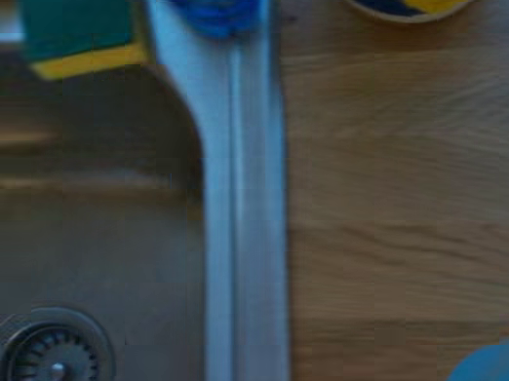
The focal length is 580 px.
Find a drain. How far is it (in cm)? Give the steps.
Position in the image: (53, 364)
Opposite edges: (8, 374), (97, 374)
Apparent span = 97 - 8 = 89 px
Real span ≈ 4.8 cm
Distance from the camera = focal length × real span / apparent span = 580 × 4.8 / 89 = 31.3 cm
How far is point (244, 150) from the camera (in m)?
0.329
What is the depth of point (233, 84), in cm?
33.9
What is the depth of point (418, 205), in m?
0.319
